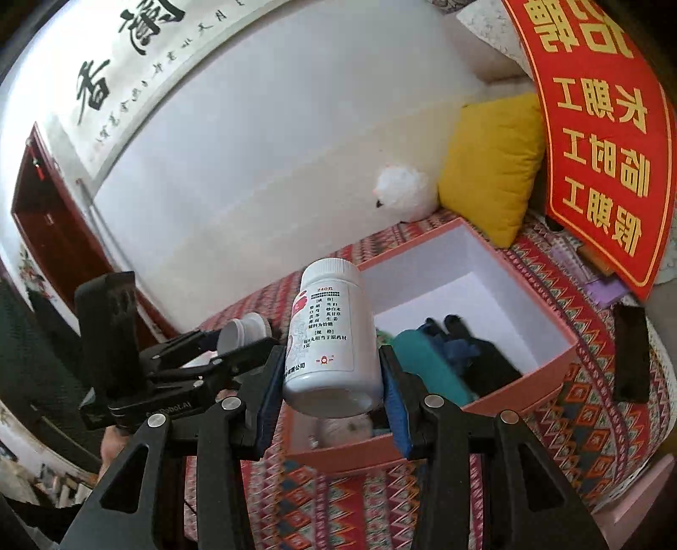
From the look of it, the white pill bottle at (x=332, y=339) is 3.7 in from the camera.
From the lens, the spot at pixel (x=527, y=406) is about 11.1 in away.
As for the spot at pixel (x=441, y=173) and the spot at pixel (x=530, y=78), the farther away is the spot at pixel (x=441, y=173).
Straight-line distance, the white pill bottle at (x=332, y=339) to the spot at pixel (x=393, y=70): 32.6 in.
The spot at pixel (x=393, y=70) sits 24.2 in from the camera.
From where the picture was taken, the spot at pixel (x=148, y=226) is about 35.9 in away.
The spot at pixel (x=205, y=314) appears at a camera distance of 44.6 in.
The camera's distance to the spot at pixel (x=169, y=263) comes out to 39.4 in.
